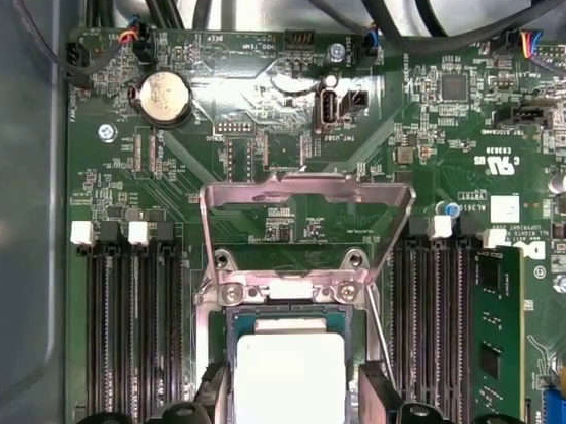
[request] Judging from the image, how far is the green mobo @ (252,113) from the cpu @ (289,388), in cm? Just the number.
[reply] 11.3
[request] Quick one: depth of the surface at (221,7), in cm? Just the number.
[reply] 18.3
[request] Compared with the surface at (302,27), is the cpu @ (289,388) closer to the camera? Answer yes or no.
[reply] yes
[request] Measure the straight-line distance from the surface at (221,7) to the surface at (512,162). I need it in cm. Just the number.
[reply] 14.8
